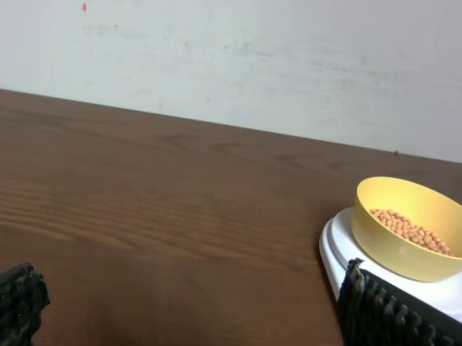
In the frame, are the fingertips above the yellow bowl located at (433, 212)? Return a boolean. False.
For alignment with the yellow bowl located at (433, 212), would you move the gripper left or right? Easy: right.
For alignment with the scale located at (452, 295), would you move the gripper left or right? Easy: right.
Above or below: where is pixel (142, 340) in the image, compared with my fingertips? In the image, pixel (142, 340) is below the fingertips.
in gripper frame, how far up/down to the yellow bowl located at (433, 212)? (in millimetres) Move the gripper 110 mm down.
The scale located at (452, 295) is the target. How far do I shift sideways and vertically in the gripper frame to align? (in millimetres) It's 235 mm right and 152 mm down.
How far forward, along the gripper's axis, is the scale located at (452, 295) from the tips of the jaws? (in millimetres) The scale located at (452, 295) is 137 mm ahead.
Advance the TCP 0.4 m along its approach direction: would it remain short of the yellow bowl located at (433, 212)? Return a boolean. false
